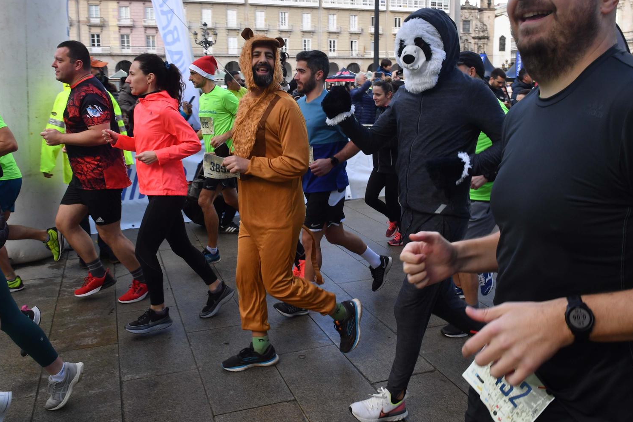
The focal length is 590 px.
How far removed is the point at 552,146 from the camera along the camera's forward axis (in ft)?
4.48

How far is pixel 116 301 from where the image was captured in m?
5.42

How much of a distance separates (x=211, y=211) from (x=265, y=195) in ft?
8.90

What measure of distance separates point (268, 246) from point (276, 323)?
1.17 metres

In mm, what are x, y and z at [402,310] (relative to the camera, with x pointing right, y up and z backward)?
(474, -542, -3226)

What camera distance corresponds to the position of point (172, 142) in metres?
4.69

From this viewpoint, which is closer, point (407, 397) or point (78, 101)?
point (407, 397)

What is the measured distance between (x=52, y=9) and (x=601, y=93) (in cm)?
642

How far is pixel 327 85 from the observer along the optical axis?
6.29 metres

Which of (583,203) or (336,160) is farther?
(336,160)

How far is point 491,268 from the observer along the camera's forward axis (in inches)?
72.5

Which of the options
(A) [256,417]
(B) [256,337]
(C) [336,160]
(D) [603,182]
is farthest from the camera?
(C) [336,160]

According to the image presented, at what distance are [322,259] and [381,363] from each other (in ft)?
7.91

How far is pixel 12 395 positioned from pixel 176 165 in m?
1.88

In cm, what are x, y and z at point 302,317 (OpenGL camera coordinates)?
(-11, -87, -487)

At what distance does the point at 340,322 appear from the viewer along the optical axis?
3985 millimetres

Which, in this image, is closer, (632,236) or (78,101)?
(632,236)

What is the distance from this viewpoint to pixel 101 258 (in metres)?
6.62

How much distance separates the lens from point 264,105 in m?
3.84

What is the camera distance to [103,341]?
4531 mm

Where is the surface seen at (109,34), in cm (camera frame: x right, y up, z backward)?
(-2400, 2050, -6882)

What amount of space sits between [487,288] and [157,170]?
2832 millimetres

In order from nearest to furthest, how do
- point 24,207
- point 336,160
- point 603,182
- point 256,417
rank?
point 603,182 < point 256,417 < point 336,160 < point 24,207
